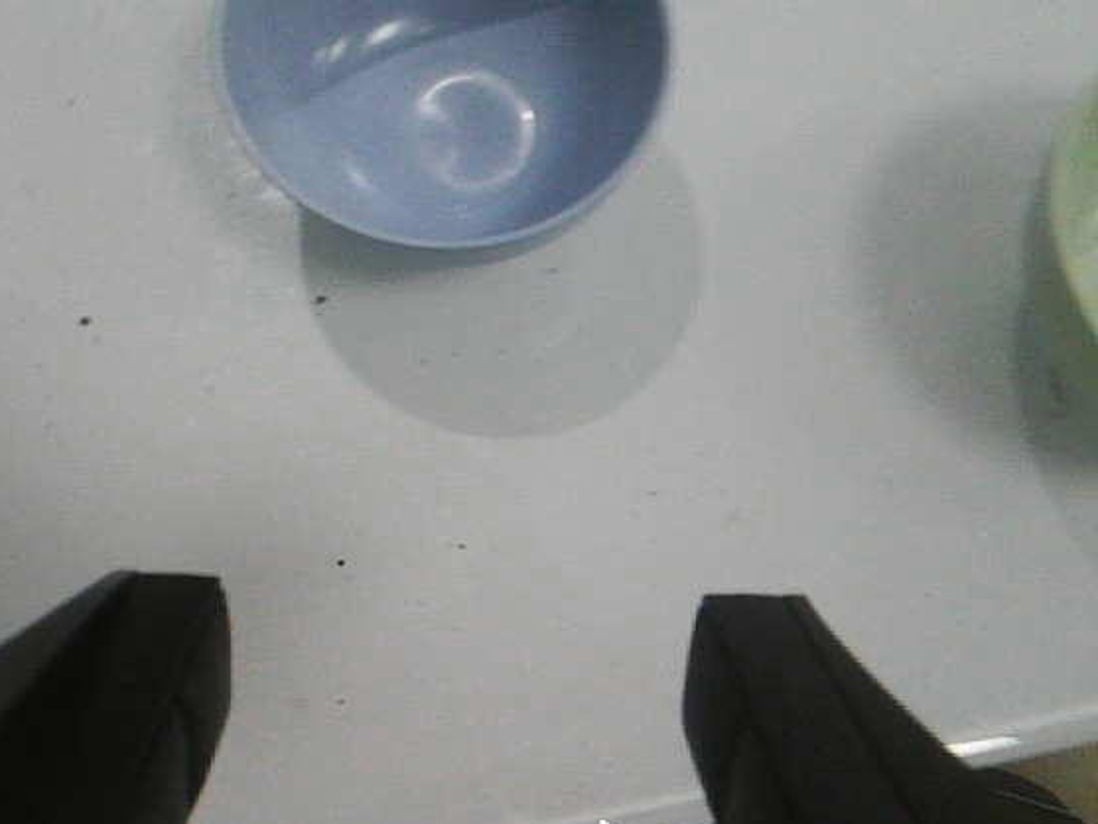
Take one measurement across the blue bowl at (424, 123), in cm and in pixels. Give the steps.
Physical size ≈ 12.0 cm
Edge pixels: (237, 124), (651, 124)
Apparent size = 651 - 237 = 414 px
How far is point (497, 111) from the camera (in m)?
0.340
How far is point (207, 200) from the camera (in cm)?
33.7
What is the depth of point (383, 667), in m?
0.296
